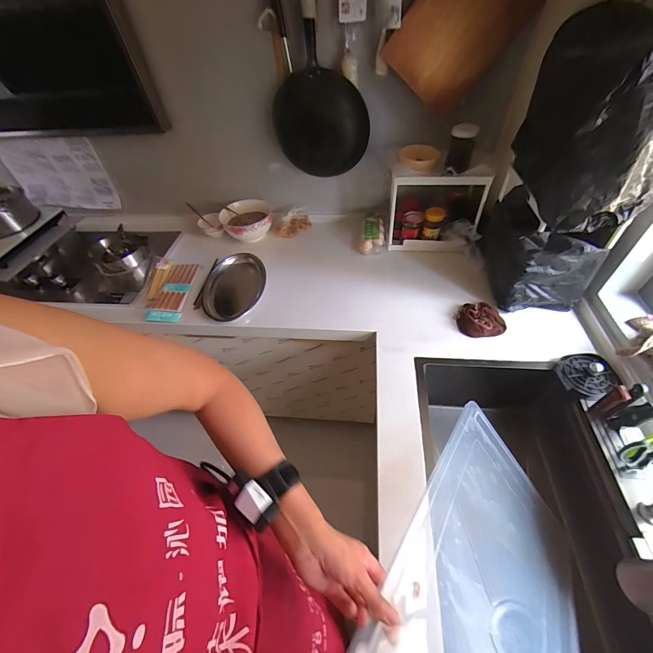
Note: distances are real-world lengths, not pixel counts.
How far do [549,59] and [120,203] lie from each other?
1.496m

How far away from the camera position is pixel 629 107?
537 mm

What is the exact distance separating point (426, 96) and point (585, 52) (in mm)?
388

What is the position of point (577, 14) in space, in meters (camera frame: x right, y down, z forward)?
(0.546, -0.679, 0.694)

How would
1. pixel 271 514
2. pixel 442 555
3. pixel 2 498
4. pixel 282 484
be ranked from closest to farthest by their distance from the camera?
1. pixel 2 498
2. pixel 271 514
3. pixel 282 484
4. pixel 442 555

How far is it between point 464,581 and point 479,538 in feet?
0.349

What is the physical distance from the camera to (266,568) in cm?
40.7

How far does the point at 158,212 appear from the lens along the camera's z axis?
1.338 meters

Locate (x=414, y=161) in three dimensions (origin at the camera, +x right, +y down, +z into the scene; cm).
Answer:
(27.2, -51.3, 99.3)

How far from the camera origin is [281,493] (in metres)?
0.396

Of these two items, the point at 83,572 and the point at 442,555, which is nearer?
the point at 83,572

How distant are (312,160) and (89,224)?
1005mm

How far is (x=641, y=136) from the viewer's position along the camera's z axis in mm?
558

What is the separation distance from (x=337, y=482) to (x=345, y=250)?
1.847m

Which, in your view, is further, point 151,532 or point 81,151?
point 81,151

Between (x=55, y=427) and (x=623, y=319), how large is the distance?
1.140 metres

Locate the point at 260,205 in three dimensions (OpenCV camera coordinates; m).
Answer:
(-0.262, -0.482, 1.277)

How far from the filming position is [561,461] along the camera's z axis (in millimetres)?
860

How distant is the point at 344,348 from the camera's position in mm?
1063

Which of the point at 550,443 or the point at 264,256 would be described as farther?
the point at 264,256

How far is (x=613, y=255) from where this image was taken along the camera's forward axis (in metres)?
0.792

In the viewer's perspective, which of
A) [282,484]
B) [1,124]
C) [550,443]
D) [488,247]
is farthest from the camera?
[1,124]

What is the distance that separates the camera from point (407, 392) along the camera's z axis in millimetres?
805
